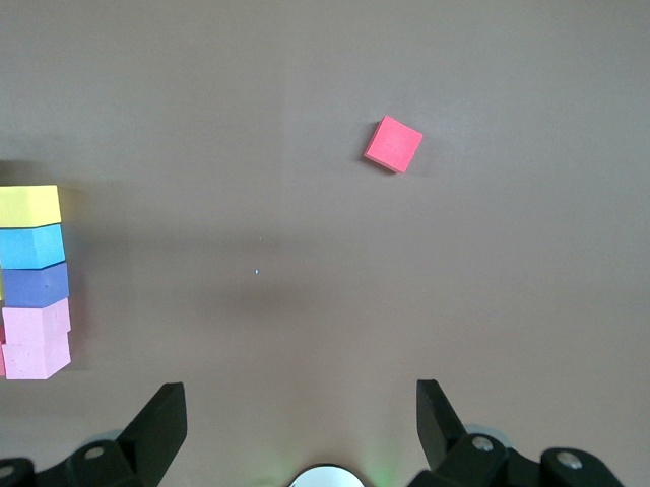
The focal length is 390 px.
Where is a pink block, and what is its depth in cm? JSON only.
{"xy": [393, 144], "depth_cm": 55.2}
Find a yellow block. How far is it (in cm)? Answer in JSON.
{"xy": [27, 207], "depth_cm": 57.1}
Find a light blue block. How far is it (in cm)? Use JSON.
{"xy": [25, 248], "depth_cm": 58.0}
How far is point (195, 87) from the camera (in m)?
0.594
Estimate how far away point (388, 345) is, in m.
0.666
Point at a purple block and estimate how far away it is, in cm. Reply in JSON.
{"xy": [30, 288], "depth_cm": 59.0}
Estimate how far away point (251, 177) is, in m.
0.618
